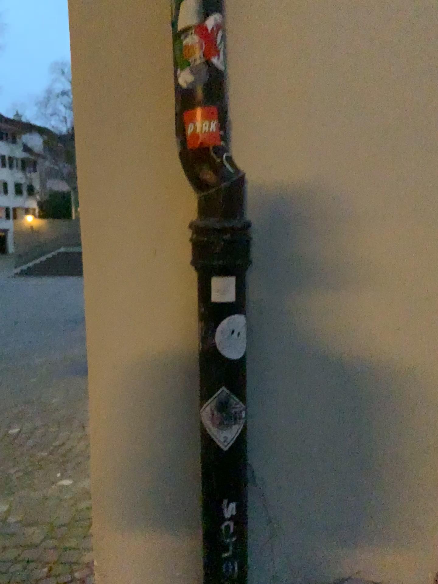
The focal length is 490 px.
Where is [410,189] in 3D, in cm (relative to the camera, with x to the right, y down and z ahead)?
(39, -20, 100)

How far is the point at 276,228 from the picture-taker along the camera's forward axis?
3.42 ft

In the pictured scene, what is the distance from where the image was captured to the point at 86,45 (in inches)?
40.4

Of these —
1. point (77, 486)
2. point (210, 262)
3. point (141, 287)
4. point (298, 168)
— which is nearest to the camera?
point (210, 262)

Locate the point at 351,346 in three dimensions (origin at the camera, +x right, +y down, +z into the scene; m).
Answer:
(0.29, 0.13, 1.05)

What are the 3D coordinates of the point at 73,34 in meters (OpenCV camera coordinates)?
(-0.30, -0.53, 1.02)

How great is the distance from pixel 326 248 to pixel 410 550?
2.31 feet

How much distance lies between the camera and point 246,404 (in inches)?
43.5

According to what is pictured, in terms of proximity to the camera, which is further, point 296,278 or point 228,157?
point 296,278

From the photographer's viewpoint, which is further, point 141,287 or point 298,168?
point 141,287

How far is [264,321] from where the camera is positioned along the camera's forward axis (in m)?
1.08

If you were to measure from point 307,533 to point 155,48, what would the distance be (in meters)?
1.13

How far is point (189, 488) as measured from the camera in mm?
1134

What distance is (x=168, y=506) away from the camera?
1145 mm

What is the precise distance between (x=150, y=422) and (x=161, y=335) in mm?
206

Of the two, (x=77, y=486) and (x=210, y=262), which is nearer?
(x=210, y=262)

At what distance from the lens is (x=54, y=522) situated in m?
2.59

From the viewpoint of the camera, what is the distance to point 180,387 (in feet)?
3.62

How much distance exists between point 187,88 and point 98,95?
23cm

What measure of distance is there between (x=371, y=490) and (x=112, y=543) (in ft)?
2.05

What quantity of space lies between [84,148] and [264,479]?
2.80 feet

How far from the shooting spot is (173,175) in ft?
3.42

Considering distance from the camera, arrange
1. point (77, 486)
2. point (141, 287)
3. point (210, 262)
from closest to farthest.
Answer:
point (210, 262)
point (141, 287)
point (77, 486)
